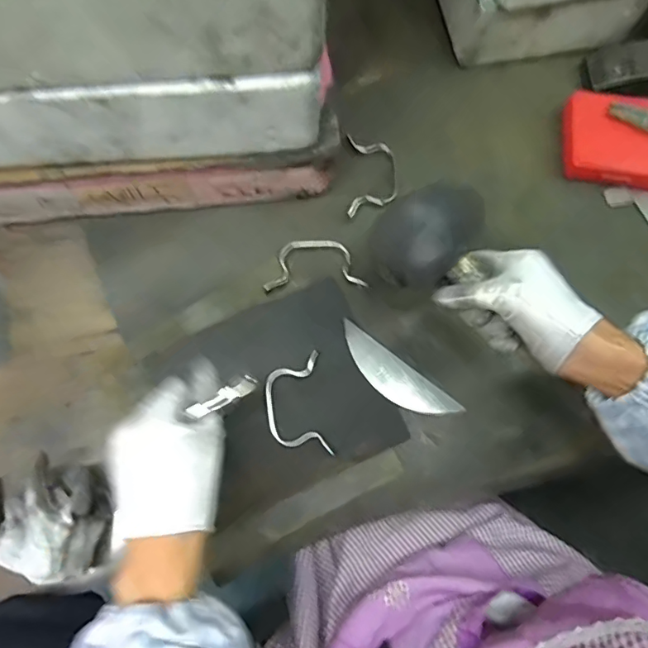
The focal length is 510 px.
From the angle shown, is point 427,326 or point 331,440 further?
point 427,326

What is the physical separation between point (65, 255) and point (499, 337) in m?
0.442

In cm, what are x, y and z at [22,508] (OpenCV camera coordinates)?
(-24.0, 14.7, 40.1)

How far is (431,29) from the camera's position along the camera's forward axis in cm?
63.8

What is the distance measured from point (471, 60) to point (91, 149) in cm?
44.0

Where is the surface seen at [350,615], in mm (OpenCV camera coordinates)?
(23, 254, 443)

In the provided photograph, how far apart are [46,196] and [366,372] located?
13.95 inches

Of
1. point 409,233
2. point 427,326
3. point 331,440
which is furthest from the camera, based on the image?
point 427,326

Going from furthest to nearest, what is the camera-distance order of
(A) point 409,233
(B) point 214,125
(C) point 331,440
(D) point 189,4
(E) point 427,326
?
(E) point 427,326, (C) point 331,440, (B) point 214,125, (A) point 409,233, (D) point 189,4

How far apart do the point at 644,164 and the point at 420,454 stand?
0.404 m

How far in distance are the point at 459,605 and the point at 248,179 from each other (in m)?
0.423

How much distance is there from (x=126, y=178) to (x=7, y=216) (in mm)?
144

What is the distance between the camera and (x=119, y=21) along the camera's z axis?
323 mm

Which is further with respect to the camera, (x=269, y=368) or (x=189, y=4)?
(x=269, y=368)

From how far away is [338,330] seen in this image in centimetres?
50.3

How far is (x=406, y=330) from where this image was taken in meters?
0.521

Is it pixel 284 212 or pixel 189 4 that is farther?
pixel 284 212

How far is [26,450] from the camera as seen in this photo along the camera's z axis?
1.581 feet

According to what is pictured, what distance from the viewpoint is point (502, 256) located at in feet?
1.367

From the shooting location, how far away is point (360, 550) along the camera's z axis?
543 millimetres

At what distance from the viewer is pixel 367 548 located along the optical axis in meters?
0.542

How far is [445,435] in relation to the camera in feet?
1.618

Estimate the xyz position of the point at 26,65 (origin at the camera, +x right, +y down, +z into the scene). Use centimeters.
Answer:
(-20.5, -17.8, 34.8)
